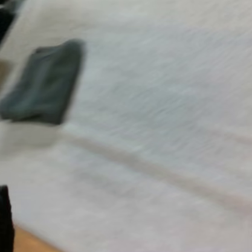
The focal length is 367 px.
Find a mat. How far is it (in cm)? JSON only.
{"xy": [42, 82], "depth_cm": 65.4}
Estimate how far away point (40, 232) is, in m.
0.556
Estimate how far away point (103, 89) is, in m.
0.596
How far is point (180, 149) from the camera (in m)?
0.479
